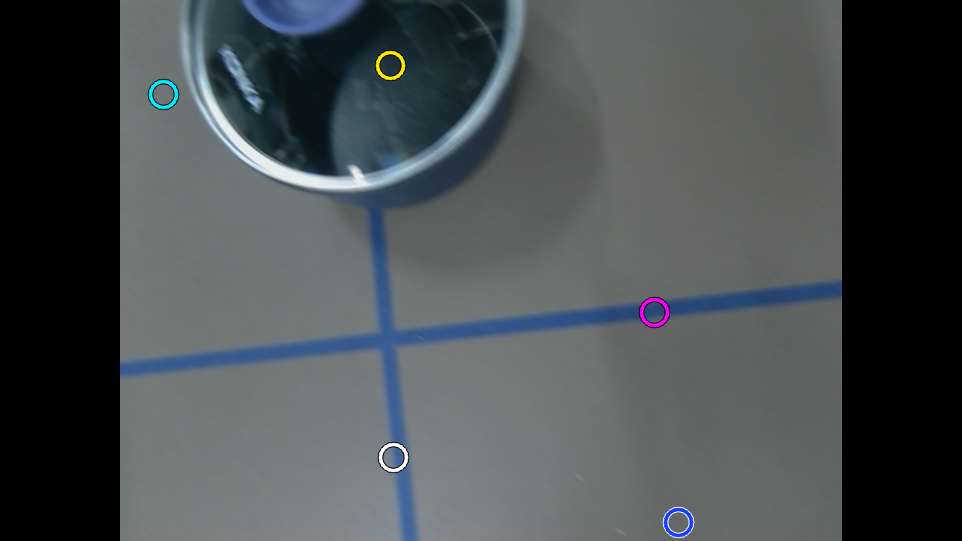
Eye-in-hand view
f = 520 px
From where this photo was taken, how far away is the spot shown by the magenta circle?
Roughly 0.324 metres.
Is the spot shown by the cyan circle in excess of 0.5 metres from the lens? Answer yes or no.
No.
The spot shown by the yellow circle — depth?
Roughly 0.333 metres.
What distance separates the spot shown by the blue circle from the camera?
Roughly 0.316 metres.
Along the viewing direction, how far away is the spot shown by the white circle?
Roughly 0.336 metres.
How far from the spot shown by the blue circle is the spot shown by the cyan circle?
Roughly 0.444 metres.
